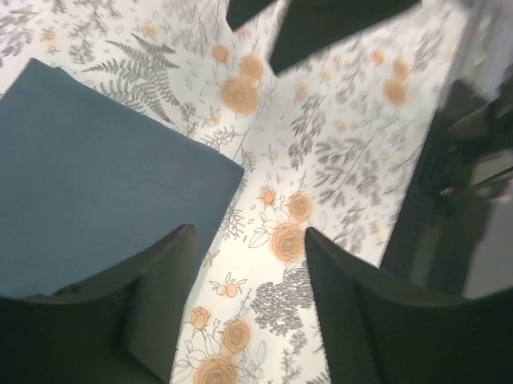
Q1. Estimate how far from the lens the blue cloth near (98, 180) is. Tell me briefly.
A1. 0.284 m, roughly.

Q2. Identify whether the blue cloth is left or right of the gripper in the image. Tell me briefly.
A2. The blue cloth? left.

